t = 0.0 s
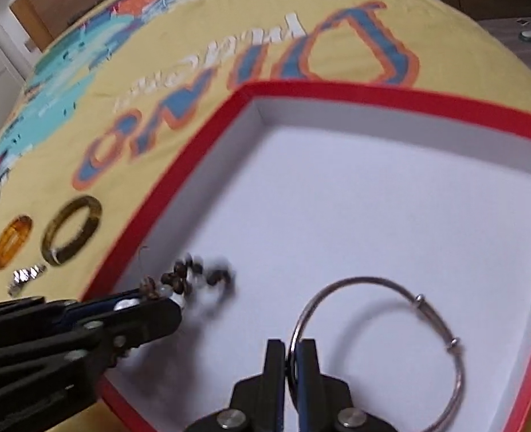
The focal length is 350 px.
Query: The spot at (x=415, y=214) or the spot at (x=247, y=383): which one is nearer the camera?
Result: The spot at (x=247, y=383)
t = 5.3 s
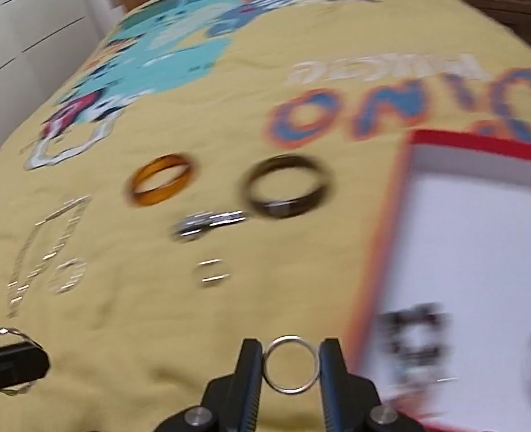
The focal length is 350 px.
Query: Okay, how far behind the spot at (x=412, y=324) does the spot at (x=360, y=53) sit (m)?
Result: Approximately 0.309m
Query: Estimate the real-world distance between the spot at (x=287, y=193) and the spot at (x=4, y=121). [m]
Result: Approximately 1.529m
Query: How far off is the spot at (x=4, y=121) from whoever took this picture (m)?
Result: Approximately 1.190m
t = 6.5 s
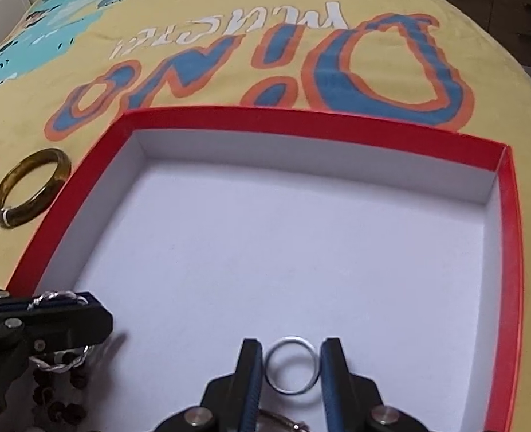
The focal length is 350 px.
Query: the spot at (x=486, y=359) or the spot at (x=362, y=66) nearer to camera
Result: The spot at (x=486, y=359)
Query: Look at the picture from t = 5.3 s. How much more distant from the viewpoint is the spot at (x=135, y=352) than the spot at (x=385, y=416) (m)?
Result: Approximately 0.150m
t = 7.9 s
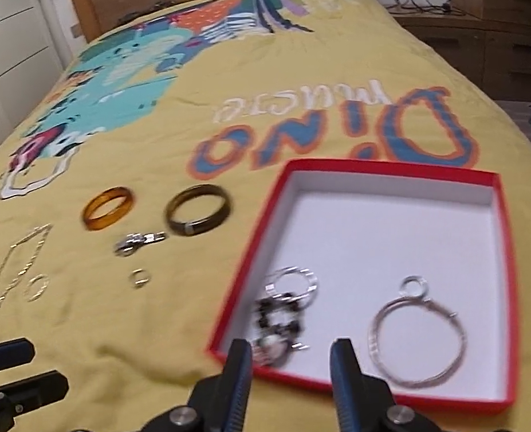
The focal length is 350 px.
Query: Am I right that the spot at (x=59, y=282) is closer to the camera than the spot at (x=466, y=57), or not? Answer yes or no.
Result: Yes
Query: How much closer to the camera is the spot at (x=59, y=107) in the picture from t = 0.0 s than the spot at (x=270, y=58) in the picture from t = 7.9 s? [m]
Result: 0.108m
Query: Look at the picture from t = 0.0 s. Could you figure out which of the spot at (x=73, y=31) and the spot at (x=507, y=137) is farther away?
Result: The spot at (x=73, y=31)
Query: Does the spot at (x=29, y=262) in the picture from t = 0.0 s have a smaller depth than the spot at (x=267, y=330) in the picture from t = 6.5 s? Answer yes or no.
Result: No
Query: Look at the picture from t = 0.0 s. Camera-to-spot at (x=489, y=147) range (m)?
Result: Approximately 0.158m
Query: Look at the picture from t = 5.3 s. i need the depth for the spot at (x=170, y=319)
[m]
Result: Approximately 0.232m
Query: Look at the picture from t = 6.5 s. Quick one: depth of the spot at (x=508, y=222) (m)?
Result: Approximately 0.109m
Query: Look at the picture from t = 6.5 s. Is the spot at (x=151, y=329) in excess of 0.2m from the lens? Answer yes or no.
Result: No
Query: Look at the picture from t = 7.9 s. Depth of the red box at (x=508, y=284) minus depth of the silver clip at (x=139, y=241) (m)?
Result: Approximately -0.162m
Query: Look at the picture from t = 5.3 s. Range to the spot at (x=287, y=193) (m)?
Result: Approximately 0.293m
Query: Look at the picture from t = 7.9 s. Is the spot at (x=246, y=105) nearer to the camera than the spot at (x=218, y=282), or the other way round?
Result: The spot at (x=218, y=282)
